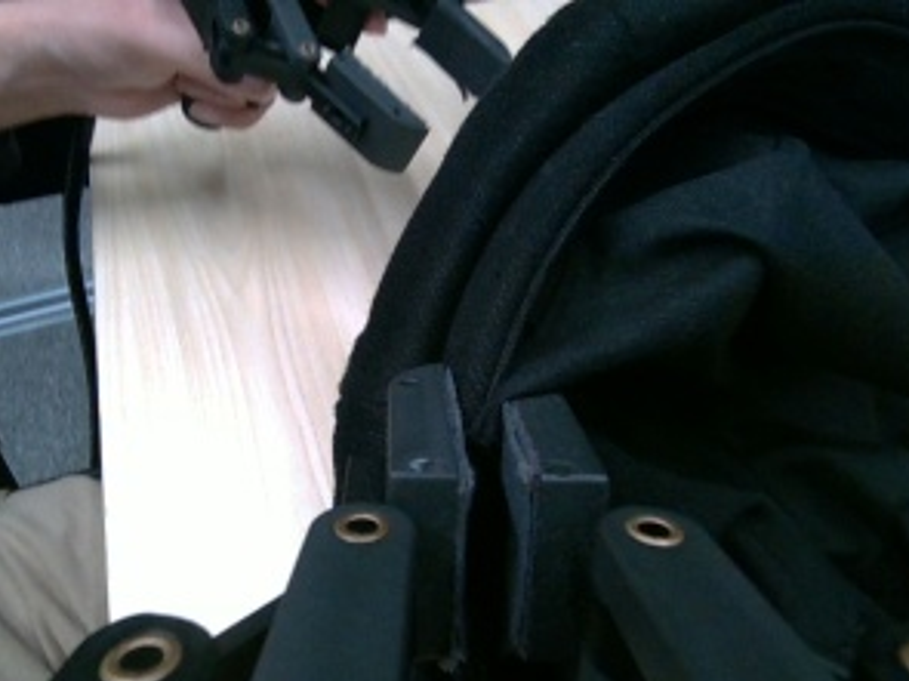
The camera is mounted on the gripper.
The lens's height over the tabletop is 227 mm.
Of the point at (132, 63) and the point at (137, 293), the point at (137, 293) is lower.
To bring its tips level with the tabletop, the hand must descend 133 mm.
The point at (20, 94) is 69 mm above the tabletop.
